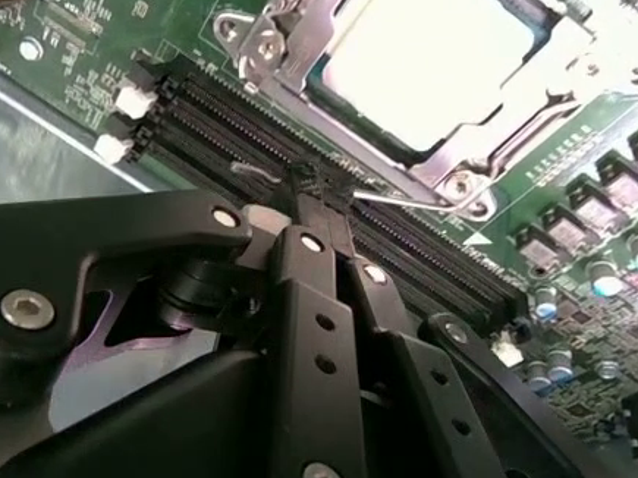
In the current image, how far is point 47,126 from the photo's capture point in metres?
0.191

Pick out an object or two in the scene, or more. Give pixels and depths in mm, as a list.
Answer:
- green board (110,32): 174 mm
- cpu cover (291,9): 155 mm
- thin metal lever (402,200): 191 mm

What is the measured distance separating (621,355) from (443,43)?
134 millimetres

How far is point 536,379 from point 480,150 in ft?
0.316

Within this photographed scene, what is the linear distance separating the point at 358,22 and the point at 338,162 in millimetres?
48

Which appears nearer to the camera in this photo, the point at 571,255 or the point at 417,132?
the point at 417,132

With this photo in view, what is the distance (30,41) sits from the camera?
0.591 ft

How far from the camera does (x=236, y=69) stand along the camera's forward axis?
0.174 m

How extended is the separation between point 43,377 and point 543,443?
7.9 centimetres

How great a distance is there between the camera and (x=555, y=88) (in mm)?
156

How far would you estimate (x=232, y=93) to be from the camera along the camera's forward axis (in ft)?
0.584

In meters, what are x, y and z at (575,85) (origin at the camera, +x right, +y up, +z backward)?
(0.065, 0.039, -0.155)

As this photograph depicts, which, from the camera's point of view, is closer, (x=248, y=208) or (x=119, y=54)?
(x=248, y=208)

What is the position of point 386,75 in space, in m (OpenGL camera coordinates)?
(0.018, 0.044, -0.159)

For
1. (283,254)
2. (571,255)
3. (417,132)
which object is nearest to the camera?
(283,254)

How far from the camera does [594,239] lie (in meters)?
0.187

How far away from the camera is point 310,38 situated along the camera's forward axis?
15.7 cm

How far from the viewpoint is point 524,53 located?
150mm
